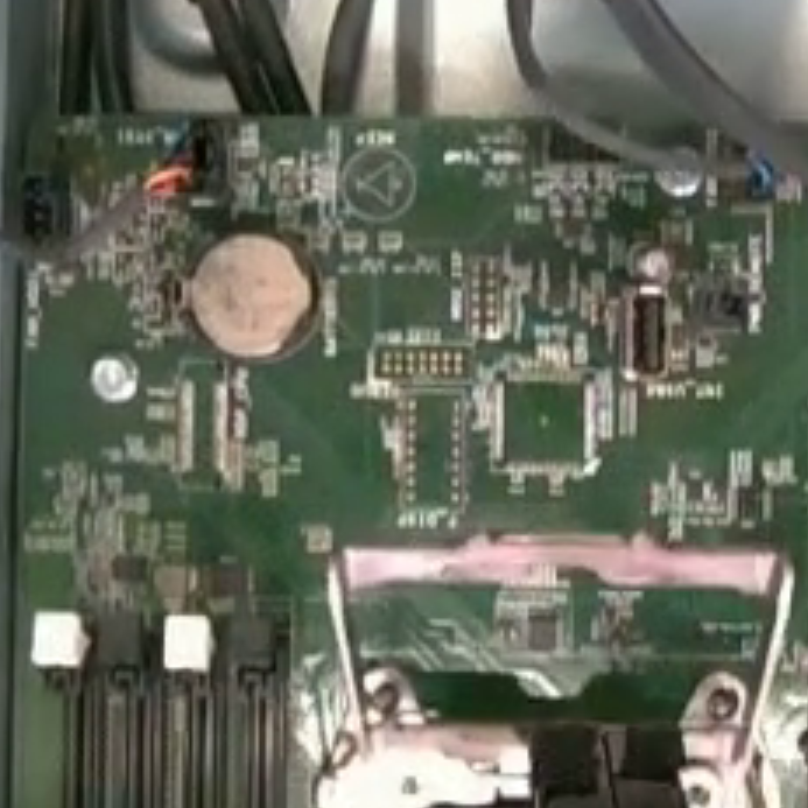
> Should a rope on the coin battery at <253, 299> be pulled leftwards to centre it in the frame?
no
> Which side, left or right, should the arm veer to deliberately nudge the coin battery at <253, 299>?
left
